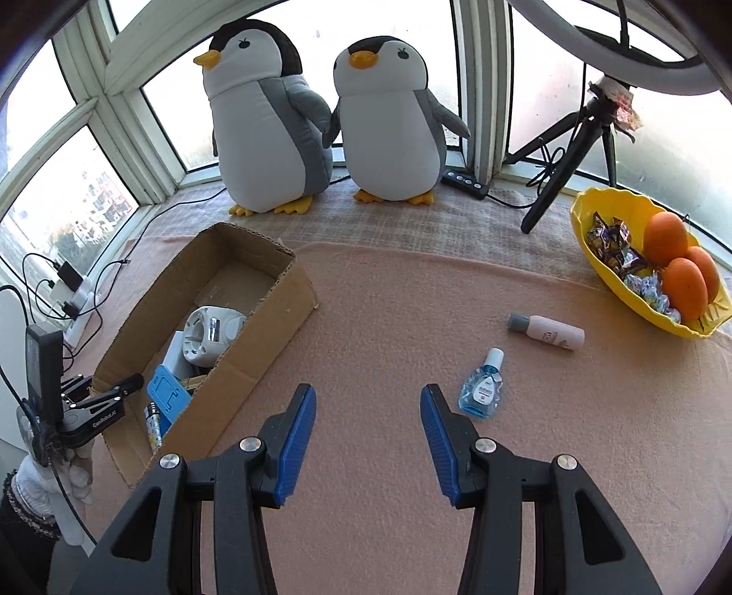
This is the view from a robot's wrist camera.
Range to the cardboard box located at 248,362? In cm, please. 21.7 cm.
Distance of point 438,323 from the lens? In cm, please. 24.6 cm.
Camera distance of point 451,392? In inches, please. 8.4 in.
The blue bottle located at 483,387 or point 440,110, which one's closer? The blue bottle located at 483,387.
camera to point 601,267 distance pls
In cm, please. 19.3 cm.
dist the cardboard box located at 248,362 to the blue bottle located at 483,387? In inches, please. 7.3 in.
